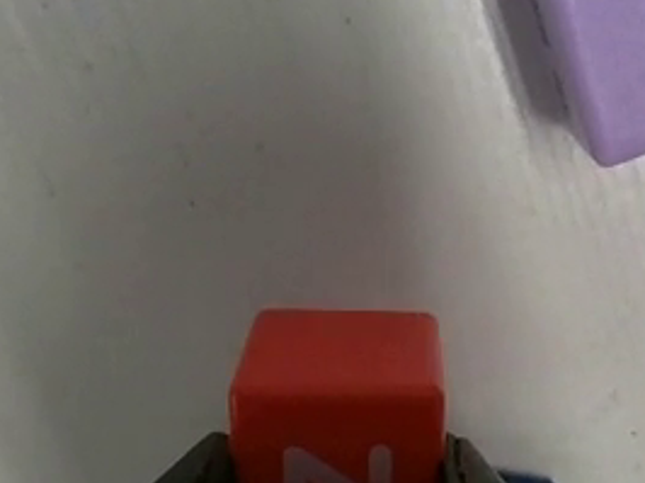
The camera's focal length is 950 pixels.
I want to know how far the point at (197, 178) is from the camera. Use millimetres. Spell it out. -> one hundred sixty-seven millimetres
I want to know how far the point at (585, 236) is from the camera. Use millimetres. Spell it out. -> one hundred sixty-five millimetres
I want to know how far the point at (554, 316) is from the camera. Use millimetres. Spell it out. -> one hundred seventy millimetres
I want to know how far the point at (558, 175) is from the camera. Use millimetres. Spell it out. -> one hundred sixty-two millimetres
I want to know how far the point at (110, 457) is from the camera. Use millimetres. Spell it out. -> one hundred eighty-four millimetres
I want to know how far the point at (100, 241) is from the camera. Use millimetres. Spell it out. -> one hundred seventy-one millimetres
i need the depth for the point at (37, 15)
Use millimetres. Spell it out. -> one hundred sixty millimetres
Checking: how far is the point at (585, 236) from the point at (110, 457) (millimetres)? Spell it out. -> ninety-nine millimetres
